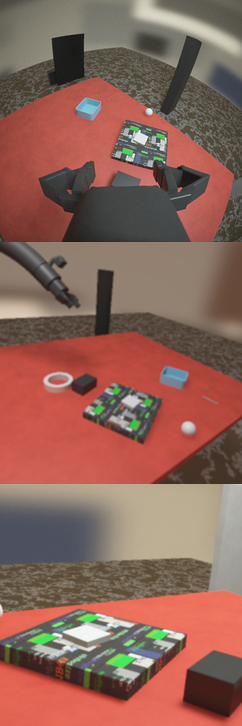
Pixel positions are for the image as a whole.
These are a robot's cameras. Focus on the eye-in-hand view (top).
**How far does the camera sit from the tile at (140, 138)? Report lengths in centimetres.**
around 46.5 cm

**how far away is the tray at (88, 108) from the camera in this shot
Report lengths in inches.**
around 23.5 in

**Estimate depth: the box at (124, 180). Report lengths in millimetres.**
around 335 mm

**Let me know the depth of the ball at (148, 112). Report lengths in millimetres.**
around 588 mm

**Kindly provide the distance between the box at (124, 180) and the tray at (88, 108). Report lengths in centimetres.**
around 40.0 cm

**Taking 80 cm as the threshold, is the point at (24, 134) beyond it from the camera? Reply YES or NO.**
NO

